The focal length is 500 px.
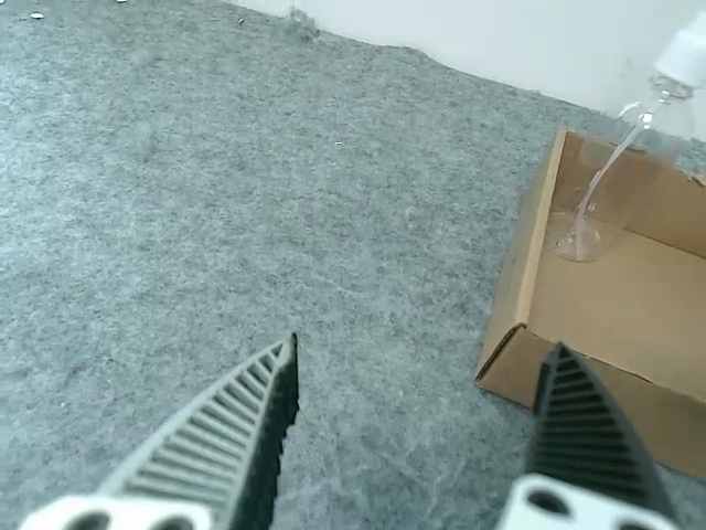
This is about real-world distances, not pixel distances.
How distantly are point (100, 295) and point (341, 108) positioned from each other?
25.6 centimetres

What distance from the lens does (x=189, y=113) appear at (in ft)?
1.316

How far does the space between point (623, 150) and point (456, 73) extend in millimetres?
270

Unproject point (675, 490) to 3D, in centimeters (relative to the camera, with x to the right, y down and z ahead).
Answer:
(15.8, 10.8, 24.3)

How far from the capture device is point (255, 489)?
0.086m

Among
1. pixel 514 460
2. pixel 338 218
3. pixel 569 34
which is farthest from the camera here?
pixel 569 34

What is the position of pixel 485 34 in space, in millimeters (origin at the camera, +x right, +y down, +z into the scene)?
(132, -233, 497)

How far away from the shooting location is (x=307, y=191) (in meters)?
0.357

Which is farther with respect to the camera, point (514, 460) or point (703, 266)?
point (703, 266)

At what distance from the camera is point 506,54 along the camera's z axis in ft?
1.651

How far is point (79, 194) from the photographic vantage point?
327 mm

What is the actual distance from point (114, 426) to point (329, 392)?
101 mm

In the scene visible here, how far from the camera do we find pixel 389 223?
1.130 ft

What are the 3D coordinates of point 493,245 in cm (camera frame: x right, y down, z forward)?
(9.7, -1.6, 34.4)

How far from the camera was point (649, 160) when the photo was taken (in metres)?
0.285

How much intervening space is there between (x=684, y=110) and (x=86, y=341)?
33.4 centimetres

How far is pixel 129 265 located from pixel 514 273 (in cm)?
22.0

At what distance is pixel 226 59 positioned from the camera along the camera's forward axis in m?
0.463

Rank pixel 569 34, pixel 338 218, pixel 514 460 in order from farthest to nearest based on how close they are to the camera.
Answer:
pixel 569 34
pixel 338 218
pixel 514 460

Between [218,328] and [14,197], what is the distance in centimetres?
16.8

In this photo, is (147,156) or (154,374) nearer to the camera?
(154,374)

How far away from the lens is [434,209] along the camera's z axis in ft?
1.185
